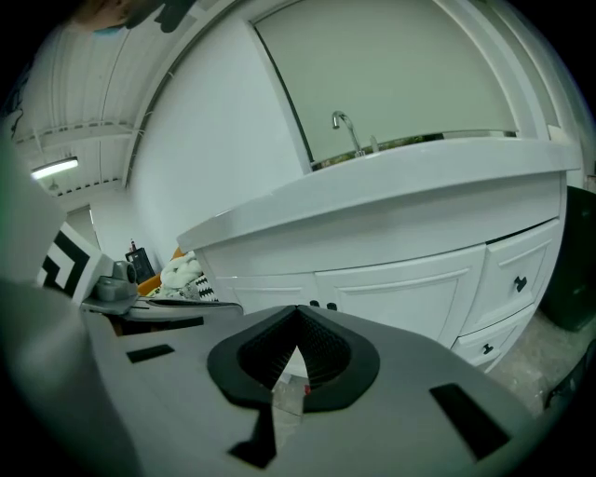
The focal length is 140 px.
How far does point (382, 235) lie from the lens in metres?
0.176

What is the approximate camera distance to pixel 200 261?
0.357 metres

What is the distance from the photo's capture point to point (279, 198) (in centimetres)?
17.2

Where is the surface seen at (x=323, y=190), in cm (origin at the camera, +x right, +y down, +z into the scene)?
(2.9, -5.2, 15.0)

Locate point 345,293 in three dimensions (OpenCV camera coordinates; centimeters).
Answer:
(8.3, 9.8, 22.8)

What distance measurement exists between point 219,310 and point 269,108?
2.937 feet

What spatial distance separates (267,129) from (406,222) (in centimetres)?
78.6

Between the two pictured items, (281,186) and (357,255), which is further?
(357,255)

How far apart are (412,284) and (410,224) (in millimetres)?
98

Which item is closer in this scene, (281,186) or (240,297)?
(281,186)

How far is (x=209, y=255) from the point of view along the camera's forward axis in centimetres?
33.1

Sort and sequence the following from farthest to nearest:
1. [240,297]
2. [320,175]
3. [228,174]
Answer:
[228,174], [240,297], [320,175]

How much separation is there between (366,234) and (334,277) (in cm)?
8.7

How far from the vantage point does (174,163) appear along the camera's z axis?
39.83 inches

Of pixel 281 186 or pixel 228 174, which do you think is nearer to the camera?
pixel 281 186

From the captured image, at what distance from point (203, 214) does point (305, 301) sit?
45.18 inches

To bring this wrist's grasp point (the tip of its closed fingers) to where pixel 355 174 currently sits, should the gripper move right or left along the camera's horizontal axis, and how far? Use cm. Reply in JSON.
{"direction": "right", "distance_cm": 6.7}

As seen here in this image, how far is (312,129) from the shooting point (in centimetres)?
71.1

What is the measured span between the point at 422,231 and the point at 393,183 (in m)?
0.091

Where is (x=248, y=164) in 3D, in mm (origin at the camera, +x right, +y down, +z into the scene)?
(-283, -423, 740)

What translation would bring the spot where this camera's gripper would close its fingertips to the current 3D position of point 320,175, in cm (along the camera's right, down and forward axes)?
(3.3, -12.0, 3.9)

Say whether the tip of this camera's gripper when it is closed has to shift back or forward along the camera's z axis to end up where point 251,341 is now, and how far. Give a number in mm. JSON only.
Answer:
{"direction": "back", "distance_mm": 49}

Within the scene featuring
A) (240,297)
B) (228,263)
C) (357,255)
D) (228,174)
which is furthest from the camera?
(228,174)

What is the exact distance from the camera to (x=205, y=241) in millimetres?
260

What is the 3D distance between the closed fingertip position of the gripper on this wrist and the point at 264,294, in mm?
230

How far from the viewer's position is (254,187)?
0.776m

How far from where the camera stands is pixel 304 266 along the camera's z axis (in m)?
0.238
